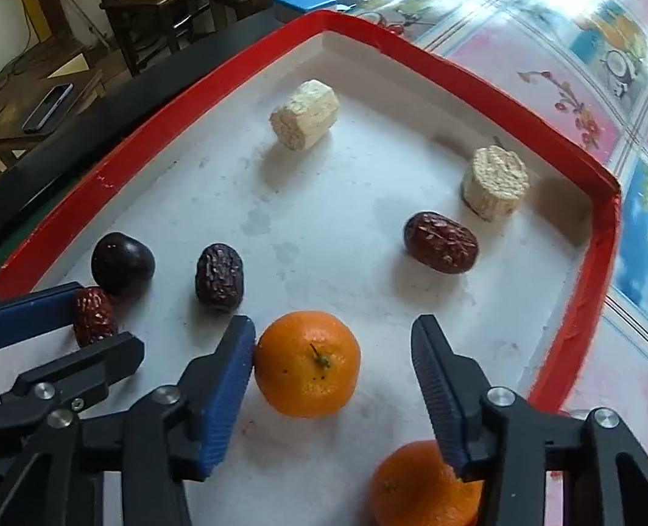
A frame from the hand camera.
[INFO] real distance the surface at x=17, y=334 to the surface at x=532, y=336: 21.3 centimetres
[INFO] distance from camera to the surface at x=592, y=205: 15.7 centimetres
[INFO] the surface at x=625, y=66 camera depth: 19.7 centimetres
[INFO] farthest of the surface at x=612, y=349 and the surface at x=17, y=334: the surface at x=612, y=349
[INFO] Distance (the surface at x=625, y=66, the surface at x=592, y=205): 16.9 centimetres
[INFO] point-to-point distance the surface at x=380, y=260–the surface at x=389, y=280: 0.9 centimetres
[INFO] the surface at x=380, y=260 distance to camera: 15.5 centimetres
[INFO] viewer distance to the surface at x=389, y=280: 15.2 centimetres
